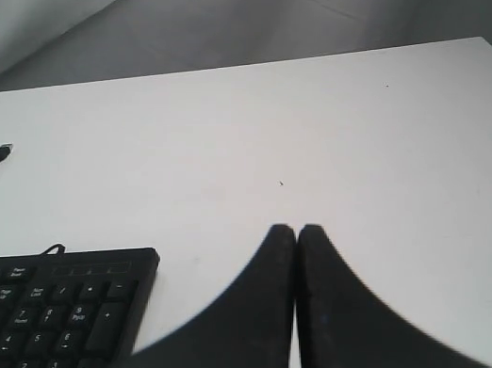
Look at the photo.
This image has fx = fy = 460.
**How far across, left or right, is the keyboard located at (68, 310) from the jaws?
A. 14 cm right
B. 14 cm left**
B.

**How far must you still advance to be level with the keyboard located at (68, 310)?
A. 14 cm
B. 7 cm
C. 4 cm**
A.

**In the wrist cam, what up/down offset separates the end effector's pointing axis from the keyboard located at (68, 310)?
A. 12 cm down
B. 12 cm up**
A.

